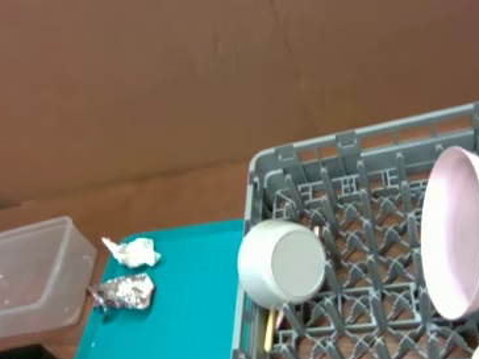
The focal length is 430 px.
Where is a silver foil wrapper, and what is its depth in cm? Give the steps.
Pixel: (126, 291)
Opposite edges: (91, 292), (153, 290)
Span in the image = √((153 − 91)² + (292 − 290)²) = 62 px
True span ≈ 10.4 cm
Depth = focal length × true span ÷ span in the image = 430 × 10.4 ÷ 62 = 72.1 cm
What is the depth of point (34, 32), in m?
0.68
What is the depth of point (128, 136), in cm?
84.0
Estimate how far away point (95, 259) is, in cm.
83.0
